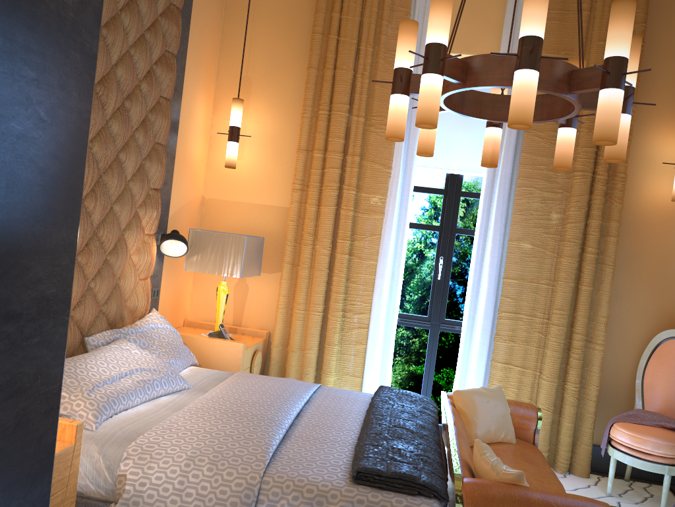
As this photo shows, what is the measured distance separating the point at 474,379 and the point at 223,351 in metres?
1.84

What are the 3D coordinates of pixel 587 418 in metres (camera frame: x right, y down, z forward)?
(1.80, 1.10, 4.20)

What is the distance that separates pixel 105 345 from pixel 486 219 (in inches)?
109

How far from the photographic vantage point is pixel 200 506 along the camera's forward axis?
85.5 inches

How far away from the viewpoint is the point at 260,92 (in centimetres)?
469

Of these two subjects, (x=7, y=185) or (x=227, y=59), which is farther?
(x=227, y=59)

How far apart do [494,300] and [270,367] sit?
176 centimetres

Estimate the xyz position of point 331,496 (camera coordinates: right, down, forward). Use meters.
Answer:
(-0.02, 0.87, 2.20)

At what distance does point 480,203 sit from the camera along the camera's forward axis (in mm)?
4393

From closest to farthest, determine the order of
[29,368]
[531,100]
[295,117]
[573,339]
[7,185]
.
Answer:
[7,185], [29,368], [531,100], [573,339], [295,117]

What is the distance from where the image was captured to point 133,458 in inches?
90.2

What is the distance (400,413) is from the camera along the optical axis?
3.05 meters

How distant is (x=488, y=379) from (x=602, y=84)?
2664mm

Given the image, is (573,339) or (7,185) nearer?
(7,185)

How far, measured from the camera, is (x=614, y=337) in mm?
4349

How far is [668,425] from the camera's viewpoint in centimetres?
380

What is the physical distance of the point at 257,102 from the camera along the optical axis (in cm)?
470

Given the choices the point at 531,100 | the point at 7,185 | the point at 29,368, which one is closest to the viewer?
the point at 7,185

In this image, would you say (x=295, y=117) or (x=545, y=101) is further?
(x=295, y=117)

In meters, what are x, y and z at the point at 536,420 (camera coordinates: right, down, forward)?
(1.22, 0.95, 3.57)

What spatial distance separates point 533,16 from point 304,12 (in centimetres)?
295

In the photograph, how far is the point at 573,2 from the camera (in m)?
4.20

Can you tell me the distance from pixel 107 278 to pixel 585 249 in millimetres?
3208
